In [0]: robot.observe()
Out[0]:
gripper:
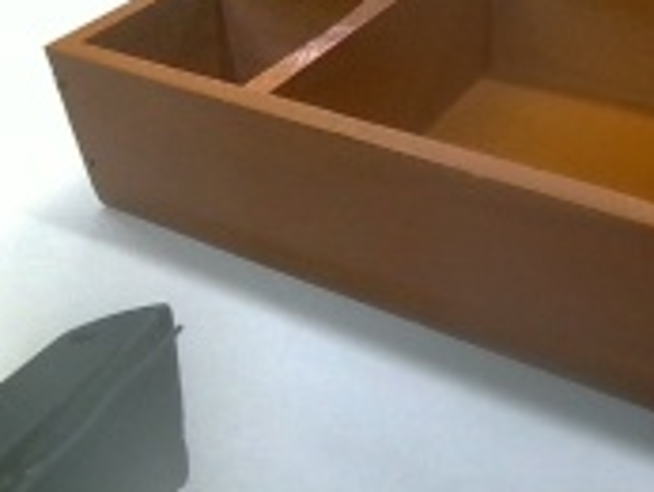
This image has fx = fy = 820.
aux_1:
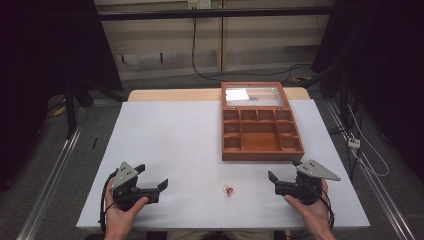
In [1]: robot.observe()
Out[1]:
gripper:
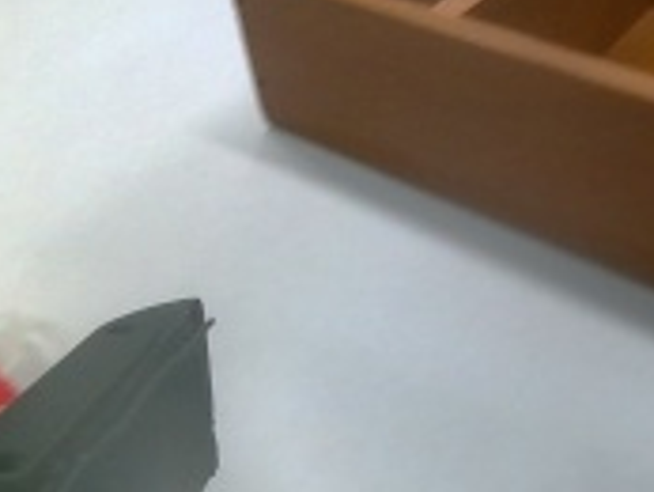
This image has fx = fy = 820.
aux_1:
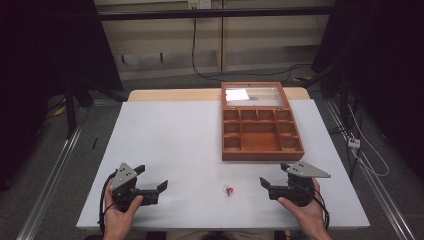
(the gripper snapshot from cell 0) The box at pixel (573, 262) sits 6.4 inches from the camera.
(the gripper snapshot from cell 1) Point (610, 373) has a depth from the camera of 6.6 inches.
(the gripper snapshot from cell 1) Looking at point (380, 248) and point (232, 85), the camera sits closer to point (380, 248).
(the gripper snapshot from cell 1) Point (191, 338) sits 3.7 inches from the camera.
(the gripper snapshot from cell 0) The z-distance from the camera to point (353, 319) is 8.2 inches.
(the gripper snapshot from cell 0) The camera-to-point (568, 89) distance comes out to 10.8 inches.
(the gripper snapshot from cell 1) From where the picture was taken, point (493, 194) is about 7.9 inches away.
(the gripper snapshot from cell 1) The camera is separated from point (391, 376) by 7.0 inches.
